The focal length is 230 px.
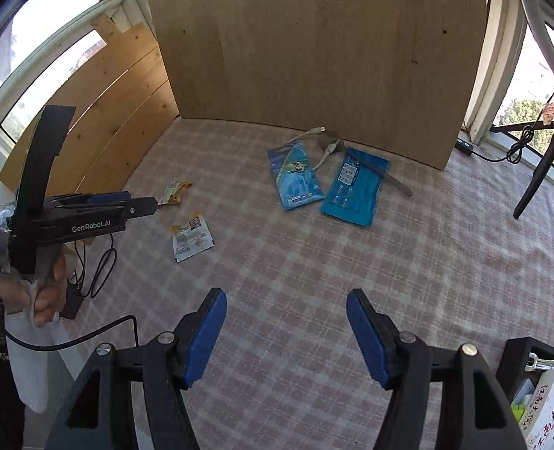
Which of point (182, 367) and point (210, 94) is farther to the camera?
point (210, 94)

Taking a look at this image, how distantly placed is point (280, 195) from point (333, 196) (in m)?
0.071

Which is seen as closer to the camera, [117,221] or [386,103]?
[117,221]

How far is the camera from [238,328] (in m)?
0.250

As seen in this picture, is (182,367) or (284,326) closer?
(182,367)

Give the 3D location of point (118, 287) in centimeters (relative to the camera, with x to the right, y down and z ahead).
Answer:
(-26.5, 10.1, 31.0)

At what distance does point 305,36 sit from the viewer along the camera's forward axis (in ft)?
0.770

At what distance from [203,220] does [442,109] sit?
0.364 meters

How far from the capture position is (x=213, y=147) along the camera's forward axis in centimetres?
39.8

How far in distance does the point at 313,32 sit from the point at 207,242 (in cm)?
32.2

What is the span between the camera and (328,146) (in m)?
0.331

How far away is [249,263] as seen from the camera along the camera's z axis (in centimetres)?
28.3

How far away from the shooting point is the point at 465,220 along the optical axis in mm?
242

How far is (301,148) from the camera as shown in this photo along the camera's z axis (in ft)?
1.094

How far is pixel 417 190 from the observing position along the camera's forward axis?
0.279 metres

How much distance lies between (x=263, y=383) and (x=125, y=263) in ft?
0.945

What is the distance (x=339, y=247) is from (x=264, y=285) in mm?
99

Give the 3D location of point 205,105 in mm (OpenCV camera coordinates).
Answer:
(-151, -248, 420)

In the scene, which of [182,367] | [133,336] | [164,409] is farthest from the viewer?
[133,336]

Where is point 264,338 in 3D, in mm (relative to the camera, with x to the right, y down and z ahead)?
(-15, 127, 239)

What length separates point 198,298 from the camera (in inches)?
10.87

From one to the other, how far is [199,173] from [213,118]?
0.148m

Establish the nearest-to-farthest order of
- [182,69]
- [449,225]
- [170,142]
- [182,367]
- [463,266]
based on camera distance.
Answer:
[182,367] < [463,266] < [449,225] < [182,69] < [170,142]
